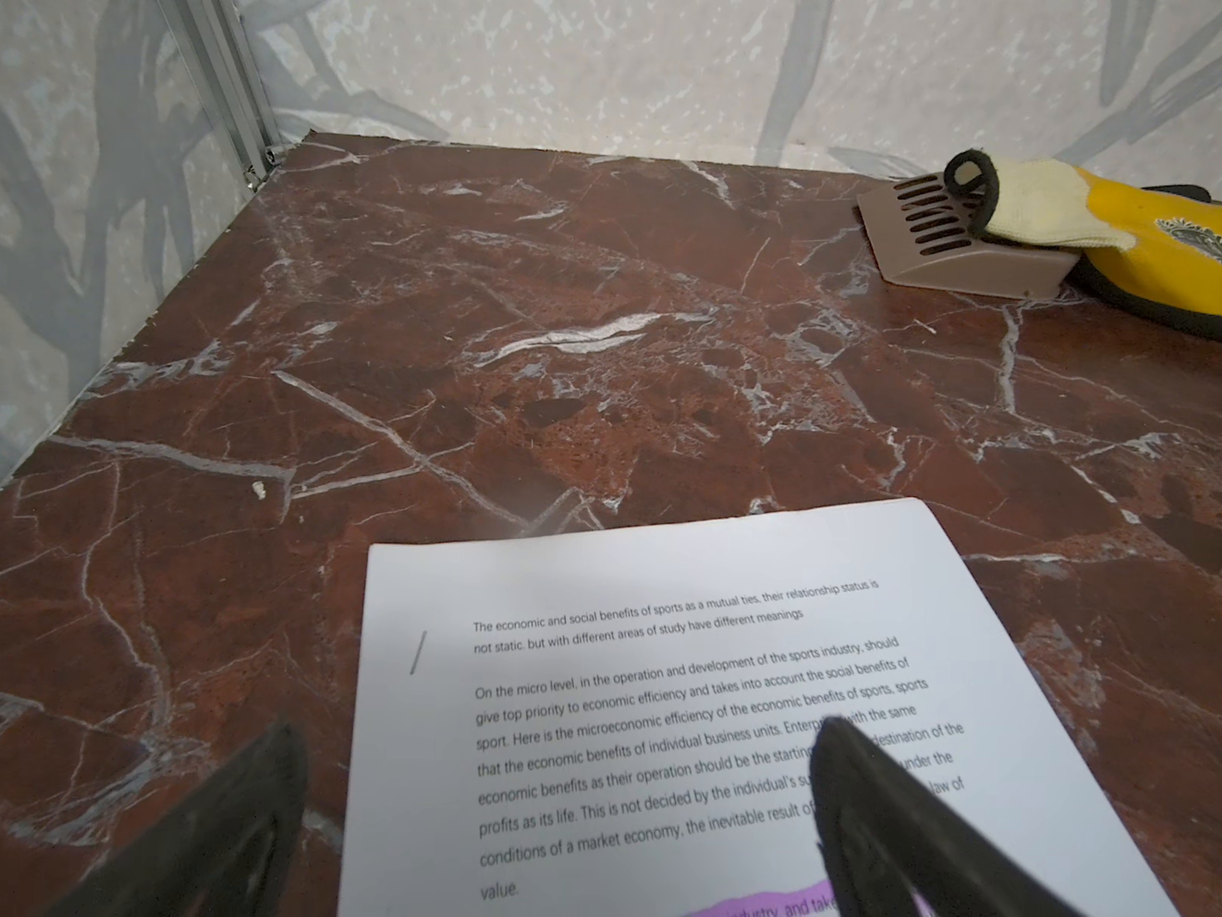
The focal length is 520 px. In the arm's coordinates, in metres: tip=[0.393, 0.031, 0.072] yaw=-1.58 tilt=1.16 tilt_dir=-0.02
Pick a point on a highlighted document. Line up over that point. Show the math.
Highlighted document: at (657, 571)
Spot straight below the gripper: (550, 803)
Error right in the image ≈ 0.038 m
Error up in the image ≈ 0.066 m
Image right, in the arm's axes = (cos(yaw), sin(yaw)) = (cos(-1.58), sin(-1.58)) = (-0.009, -1.000)
Image up, in the arm's axes = (-sin(yaw), cos(yaw)) = (1.000, -0.009)
Move = error right × image right + error up × image up = 0.038 × (-0.009, -1.000) + 0.066 × (1.000, -0.009) = (0.066, -0.039) m
Target = tip + move = (0.393, 0.031) + (0.066, -0.039) = (0.459, -0.008) m
Distance to move = √(0.066² + (-0.039)²) = 0.077 m
Lined up to begin with (within 0.02 m)? 0.077 ≥ 0.02, so no
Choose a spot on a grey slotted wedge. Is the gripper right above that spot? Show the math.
Grey slotted wedge: at (952, 230)
Spot straight below the gripper: (550, 803)
Error right in the image ≈ 0.221 m
Error up in the image ≈ 0.250 m
Image right, in the arm's axes = (cos(yaw), sin(yaw)) = (cos(-1.58), sin(-1.58)) = (-0.009, -1.000)
Image up, in the arm's axes = (-sin(yaw), cos(yaw)) = (1.000, -0.009)
Move = error right × image right + error up × image up = 0.221 × (-0.009, -1.000) + 0.250 × (1.000, -0.009) = (0.248, -0.223) m
Target = tip + move = (0.393, 0.031) + (0.248, -0.223) = (0.641, -0.192) m
Distance to move = √(0.248² + (-0.223)²) = 0.334 m
Lined up (within 0.02 m)? 0.334 ≥ 0.02, so no
